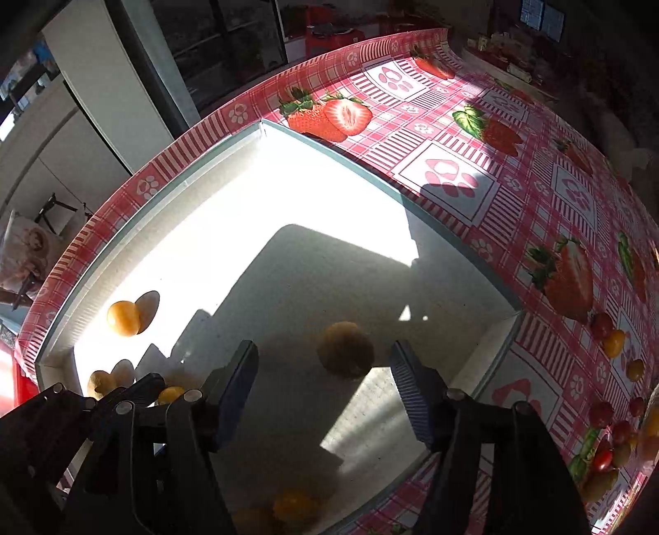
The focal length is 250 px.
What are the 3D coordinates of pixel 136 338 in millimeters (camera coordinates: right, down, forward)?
(-124, 38, 131)

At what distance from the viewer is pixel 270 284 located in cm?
13.9

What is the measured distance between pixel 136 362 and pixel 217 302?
0.241 ft

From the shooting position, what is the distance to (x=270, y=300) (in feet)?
0.444

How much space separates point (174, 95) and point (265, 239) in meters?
1.201

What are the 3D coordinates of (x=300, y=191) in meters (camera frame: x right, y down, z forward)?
(-0.015, -0.059, 0.160)

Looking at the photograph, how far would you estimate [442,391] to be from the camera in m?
0.075

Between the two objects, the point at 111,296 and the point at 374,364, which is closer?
the point at 374,364

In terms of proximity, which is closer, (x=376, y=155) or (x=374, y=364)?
(x=374, y=364)

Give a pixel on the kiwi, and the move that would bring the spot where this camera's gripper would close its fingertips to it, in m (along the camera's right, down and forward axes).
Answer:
(345,349), offset (0.010, -0.003, -0.009)

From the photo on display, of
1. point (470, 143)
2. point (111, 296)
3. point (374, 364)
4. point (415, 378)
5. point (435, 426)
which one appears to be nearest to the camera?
point (435, 426)

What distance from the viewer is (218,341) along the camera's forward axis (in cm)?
12.9

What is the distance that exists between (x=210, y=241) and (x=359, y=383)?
125 millimetres

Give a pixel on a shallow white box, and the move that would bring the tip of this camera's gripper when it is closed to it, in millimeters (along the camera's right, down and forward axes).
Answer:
(198,214), offset (-91, -85, 33)

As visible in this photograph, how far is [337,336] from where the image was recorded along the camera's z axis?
123 millimetres

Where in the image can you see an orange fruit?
[123, 317]

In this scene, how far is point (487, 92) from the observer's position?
9.17 inches

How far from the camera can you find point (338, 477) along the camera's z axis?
98 millimetres

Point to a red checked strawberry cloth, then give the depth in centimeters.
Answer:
(453, 136), 18.8 centimeters

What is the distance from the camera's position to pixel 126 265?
0.145m

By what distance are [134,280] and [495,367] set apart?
0.224 m
